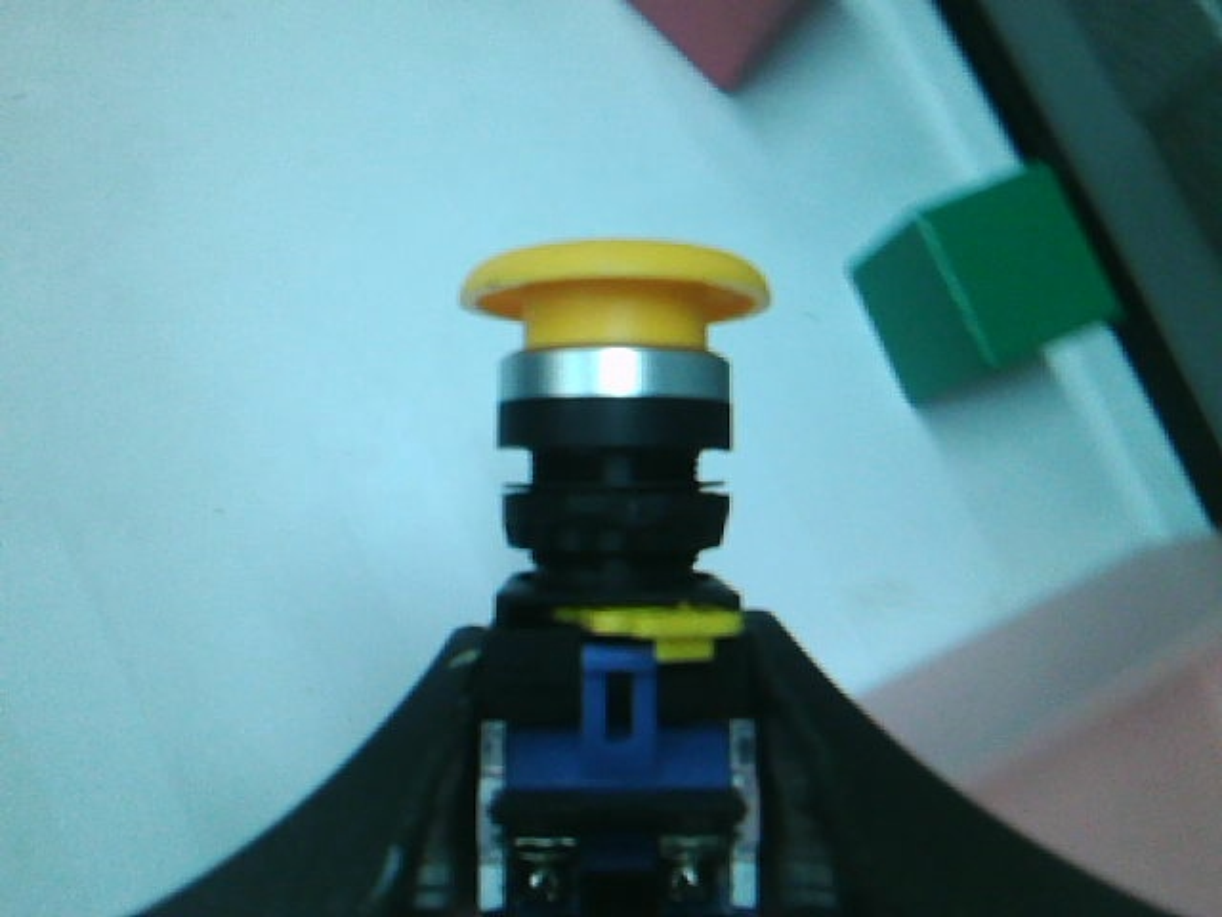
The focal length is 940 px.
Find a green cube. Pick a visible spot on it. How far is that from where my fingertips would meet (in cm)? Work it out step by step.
Where the fingertips would meet: at (629, 694), depth: about 11.7 cm
Green cube: at (990, 276), depth: about 27.0 cm
Ahead = object depth - fingertip depth = 27.0 - 11.7 = 15.3 cm
Right of the fingertips: about 10.7 cm
Down from the fingertips: about -7.8 cm
Distance = sqrt(ahead^2 + right^2 + down^2) = sqrt(15.3^2 + 10.7^2 + (-7.8)^2) = 20.2 cm
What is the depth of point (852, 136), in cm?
32.3
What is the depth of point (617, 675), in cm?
9.3
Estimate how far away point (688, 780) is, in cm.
8.1
